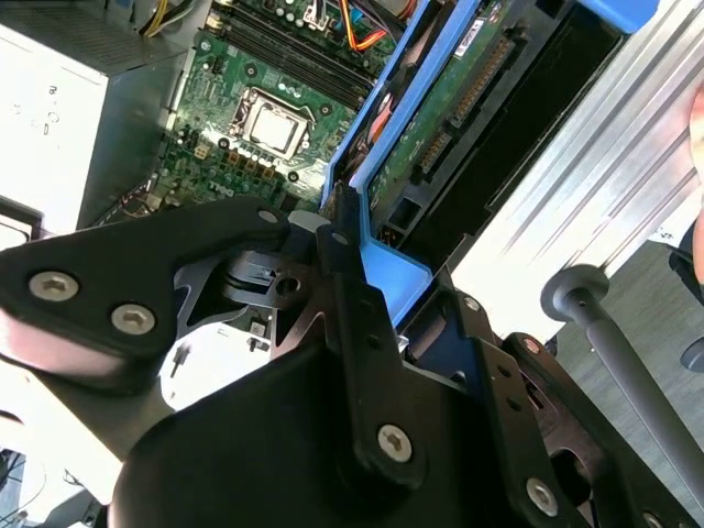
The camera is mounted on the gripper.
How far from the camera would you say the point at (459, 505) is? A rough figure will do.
roughly 0.07 meters

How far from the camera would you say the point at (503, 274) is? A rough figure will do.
roughly 0.52 meters

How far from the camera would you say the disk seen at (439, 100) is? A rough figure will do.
roughly 0.13 meters

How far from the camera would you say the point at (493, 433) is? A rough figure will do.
roughly 0.08 meters

